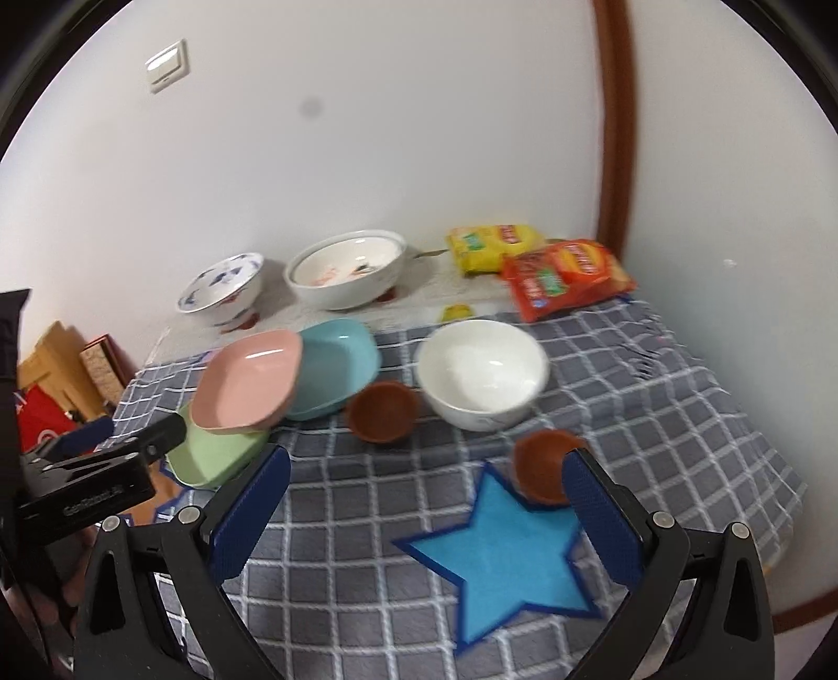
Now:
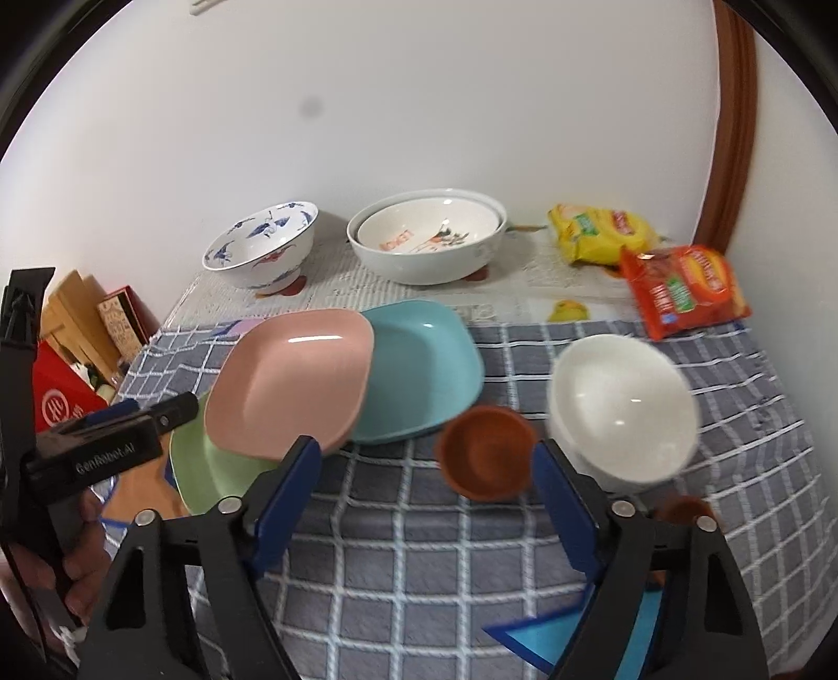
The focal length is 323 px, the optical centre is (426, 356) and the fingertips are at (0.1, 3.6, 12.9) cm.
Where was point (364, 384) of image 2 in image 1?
[293, 374]
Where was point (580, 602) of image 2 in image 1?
[468, 520]
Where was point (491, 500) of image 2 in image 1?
[389, 445]
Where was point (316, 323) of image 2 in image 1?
[264, 342]
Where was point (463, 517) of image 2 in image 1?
[369, 458]
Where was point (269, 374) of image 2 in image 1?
[233, 383]
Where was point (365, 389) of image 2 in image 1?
[294, 377]
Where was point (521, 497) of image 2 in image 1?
[412, 443]
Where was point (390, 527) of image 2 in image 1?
[320, 471]
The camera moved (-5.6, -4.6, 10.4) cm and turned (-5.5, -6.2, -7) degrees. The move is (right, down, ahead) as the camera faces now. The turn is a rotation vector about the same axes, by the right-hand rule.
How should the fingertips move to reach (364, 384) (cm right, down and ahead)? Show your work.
In image 1: (293, 374)
Lens distortion: small
Corrected for the turn = (293, 374) rotated by (5.5, 6.2, 7) degrees = (333, 329)
Disparity in y = 329 - 384 = -55 px
Pixels from centre = 329 - 356 = -27 px
Depth = (focal length * move down - pixels from centre * move ahead) / disparity = (323 * (-4.6) - (-27) * 10.4) / (-55) = (-1485.8 - (-280.8)) / (-55) = -1205 / (-55) = 21.9 cm
Right of the camera = (x - centre x) * depth / focal length = (364 - 426) * 21.9 / 323 = -4.2 cm
Down from the camera = (y - centre y) * depth / focal length = (384 - 356) * 21.9 / 323 = 1.9 cm
From the fingertips = (right, down, depth) - fingertips = (-4.2, 1.9, 21.9) - (0.1, 3.6, 12.9) = (-4.3, -1.7, 9.0) cm
Between the fingers? no
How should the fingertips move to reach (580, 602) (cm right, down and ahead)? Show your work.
In image 1: (468, 520)
Lens distortion: too large to triangulate
Depth by eye: about 15.0 cm
Right of the camera: about 10.3 cm
Down from the camera: about 16.4 cm
From the fingertips = (right, down, depth) - fingertips = (10.3, 16.4, 15.0) - (0.1, 3.6, 12.9) = (10.2, 12.8, 2.1) cm
Between the fingers? no
